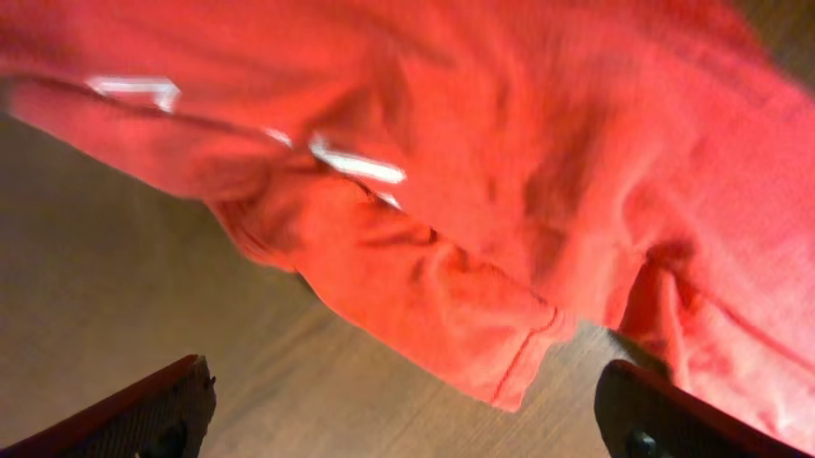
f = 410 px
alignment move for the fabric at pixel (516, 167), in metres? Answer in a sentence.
Move 0.058 meters right and 0.010 meters up.
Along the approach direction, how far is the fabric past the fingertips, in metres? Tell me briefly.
Looks like 0.140 meters.
